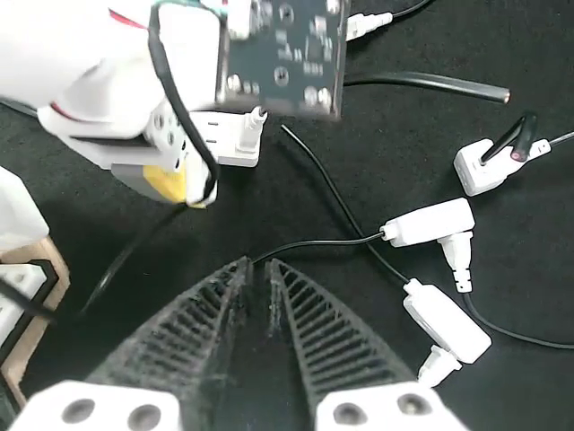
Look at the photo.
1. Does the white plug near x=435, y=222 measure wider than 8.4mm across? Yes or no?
Yes.
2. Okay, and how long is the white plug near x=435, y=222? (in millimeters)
58mm.
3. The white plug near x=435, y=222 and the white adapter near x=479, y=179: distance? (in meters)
0.046m.
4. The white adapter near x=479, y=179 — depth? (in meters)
0.275m.
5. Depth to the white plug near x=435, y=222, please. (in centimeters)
26.2cm.
